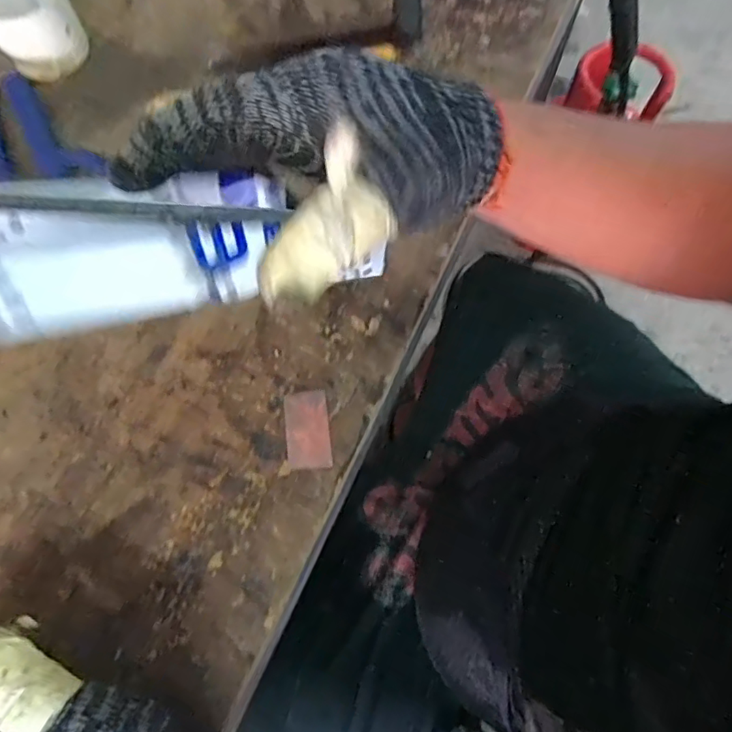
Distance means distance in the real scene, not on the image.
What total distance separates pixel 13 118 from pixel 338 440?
13.55 inches

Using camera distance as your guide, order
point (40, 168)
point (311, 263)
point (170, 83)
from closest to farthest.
1. point (311, 263)
2. point (40, 168)
3. point (170, 83)

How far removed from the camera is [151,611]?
0.288 m

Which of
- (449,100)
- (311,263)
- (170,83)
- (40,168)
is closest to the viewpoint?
(311,263)

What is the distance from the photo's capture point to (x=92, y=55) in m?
0.432

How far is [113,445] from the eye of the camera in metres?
0.320

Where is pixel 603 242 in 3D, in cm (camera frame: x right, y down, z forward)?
(12.3, -6.4, 28.3)

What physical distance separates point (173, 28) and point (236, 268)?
1.218 feet

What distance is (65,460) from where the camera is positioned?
316mm

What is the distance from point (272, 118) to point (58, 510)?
24.8 cm

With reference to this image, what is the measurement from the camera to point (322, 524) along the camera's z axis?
0.306 metres

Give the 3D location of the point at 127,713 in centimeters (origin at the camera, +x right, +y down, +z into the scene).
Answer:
(-9.4, 13.6, 21.5)

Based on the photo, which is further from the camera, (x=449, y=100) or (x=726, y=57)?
(x=726, y=57)

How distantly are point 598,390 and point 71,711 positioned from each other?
39.2cm

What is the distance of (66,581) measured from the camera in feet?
0.959

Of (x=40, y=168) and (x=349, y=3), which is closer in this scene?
(x=40, y=168)

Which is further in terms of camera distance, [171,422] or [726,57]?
[726,57]

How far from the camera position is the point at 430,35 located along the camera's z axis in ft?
1.413

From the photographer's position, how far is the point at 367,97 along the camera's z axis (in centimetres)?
19.6

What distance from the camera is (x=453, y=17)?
0.439m

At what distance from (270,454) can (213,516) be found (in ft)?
0.150

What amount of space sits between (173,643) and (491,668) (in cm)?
20.0

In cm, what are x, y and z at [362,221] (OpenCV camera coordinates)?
(-0.1, -5.0, 18.5)
